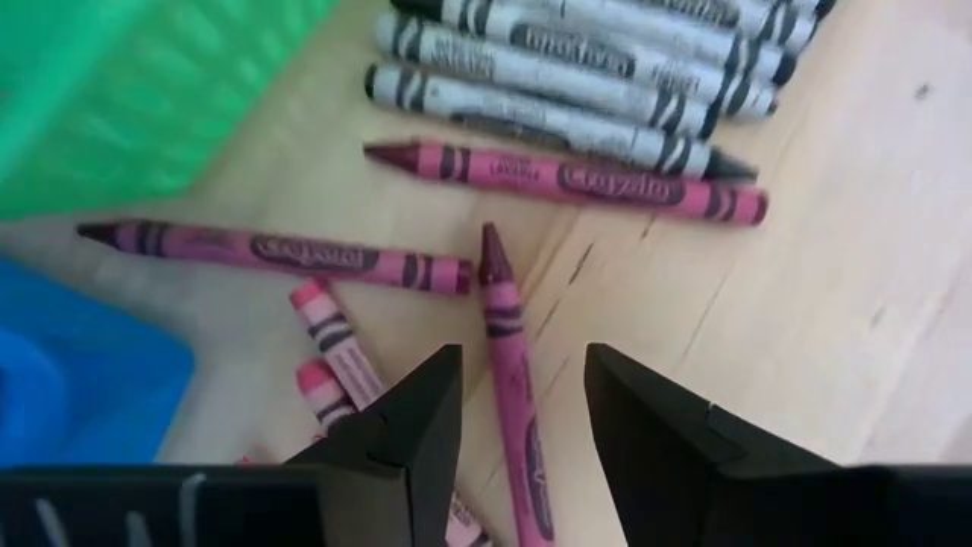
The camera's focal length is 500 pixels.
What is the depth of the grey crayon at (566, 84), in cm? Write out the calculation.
Actual size: about 8.0 cm
Edge pixels: (375, 28), (713, 127)
Size in pixels = sqrt((713 - 375)^2 + (127 - 28)^2) = 352 px
Depth = focal length * actual size / size in pixels = 500 * 8.0 / 352 = 11.4 cm
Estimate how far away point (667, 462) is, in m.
0.070
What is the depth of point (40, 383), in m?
0.060
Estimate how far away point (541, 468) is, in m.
0.115
